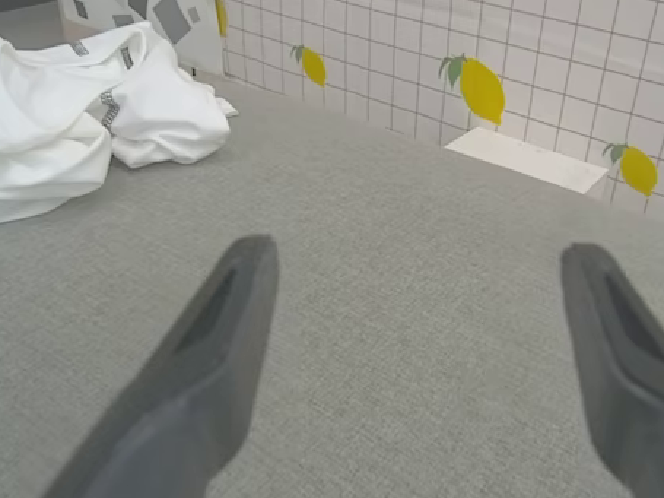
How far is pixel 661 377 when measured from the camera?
0.080 metres

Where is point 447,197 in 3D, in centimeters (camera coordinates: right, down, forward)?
(7.8, -3.4, 47.7)

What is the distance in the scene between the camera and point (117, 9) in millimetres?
1543

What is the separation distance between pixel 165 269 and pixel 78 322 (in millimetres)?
54

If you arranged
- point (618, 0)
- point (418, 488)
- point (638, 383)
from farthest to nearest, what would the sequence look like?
point (618, 0) > point (418, 488) > point (638, 383)

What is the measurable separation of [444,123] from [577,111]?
224 millimetres

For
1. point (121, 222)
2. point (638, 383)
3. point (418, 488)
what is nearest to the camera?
point (638, 383)

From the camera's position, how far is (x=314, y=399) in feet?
1.081

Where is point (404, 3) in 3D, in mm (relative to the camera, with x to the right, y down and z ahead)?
(114, -376, 1080)

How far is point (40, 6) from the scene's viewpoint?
2.028 m

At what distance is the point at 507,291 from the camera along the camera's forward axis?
1.275 feet

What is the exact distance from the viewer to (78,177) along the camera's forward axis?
1.480 ft

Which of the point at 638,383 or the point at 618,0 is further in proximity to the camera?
the point at 618,0

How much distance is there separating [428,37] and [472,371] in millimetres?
836

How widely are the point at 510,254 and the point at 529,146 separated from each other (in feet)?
2.209

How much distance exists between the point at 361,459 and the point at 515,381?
82 millimetres

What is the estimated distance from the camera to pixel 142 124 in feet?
1.603

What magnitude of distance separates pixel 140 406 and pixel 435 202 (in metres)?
0.401

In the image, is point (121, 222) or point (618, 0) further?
point (618, 0)

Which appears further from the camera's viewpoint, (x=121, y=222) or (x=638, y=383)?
(x=121, y=222)

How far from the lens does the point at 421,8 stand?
106.2 cm

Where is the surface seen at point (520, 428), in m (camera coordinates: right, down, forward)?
(0.082, 0.077, 0.311)

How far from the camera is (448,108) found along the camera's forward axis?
111.3 cm
